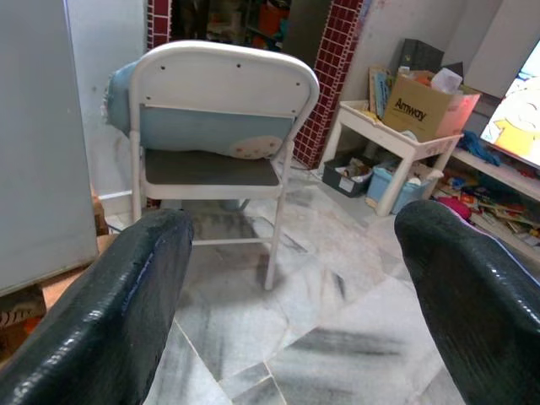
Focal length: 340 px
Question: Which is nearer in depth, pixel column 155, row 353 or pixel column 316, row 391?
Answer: Pixel column 155, row 353.

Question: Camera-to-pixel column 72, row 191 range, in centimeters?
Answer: Around 71.3 centimeters.

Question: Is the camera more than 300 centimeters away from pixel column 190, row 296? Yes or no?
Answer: No.

